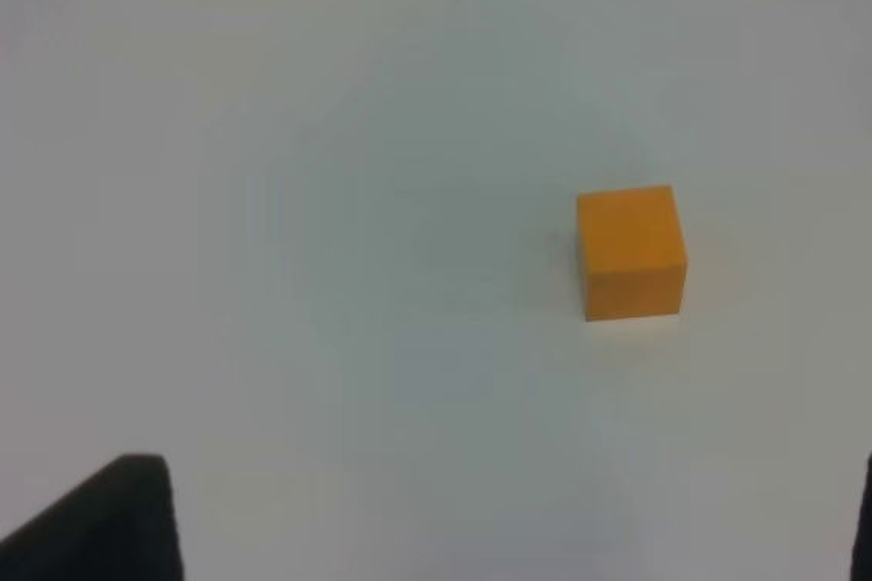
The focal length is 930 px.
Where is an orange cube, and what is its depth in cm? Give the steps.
Pixel: (630, 251)
Edges: (626, 190), (638, 317)
Size in pixels = sqrt((638 - 626)^2 + (317 - 190)^2) = 128 px
True size ≈ 5.2 cm
Depth = focal length * true size / size in pixels = 930 * 5.2 / 128 = 37.8 cm
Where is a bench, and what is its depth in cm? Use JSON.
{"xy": [310, 188], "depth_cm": 43.8}
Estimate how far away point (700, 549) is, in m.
0.331
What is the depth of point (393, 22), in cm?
50.0
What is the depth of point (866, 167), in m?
0.421
